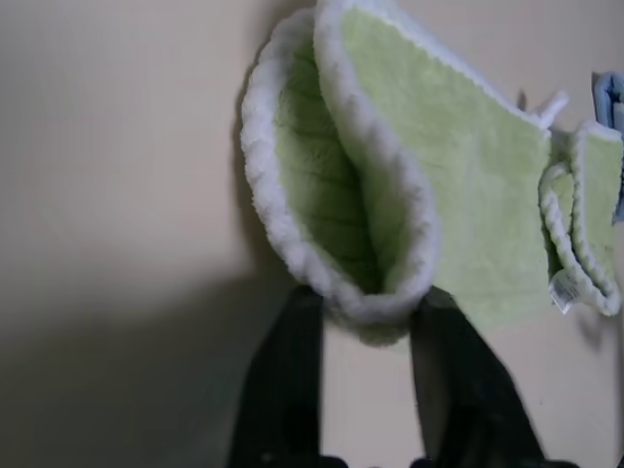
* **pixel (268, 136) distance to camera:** 12 centimeters
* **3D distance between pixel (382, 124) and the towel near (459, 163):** 7 centimeters
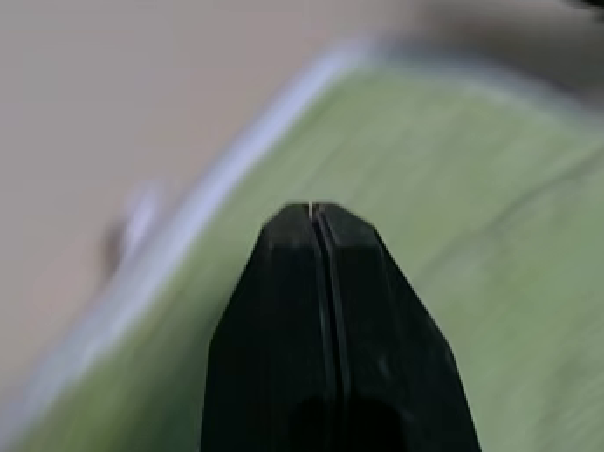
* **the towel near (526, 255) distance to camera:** 22 centimeters
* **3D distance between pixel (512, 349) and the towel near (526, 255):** 3 centimeters
